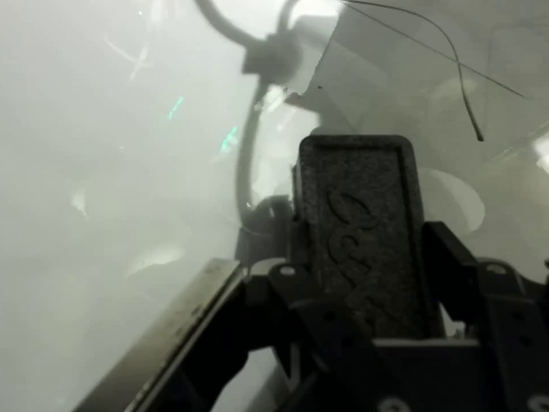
How far away does the point at (x=417, y=237) sit from the point where this was shot? I need it in centimeters. Answer in a sentence. The camera is 15.9 cm from the point at (x=417, y=237).
i need the depth for the point at (x=358, y=363)
I need it in centimeters. Answer in a sentence. I'd estimate 7.8 cm.
Work out how far the point at (x=501, y=323) is from the camera's viewpoint. I need it in centimeters. Tell me briefly. 9.2 cm or so.
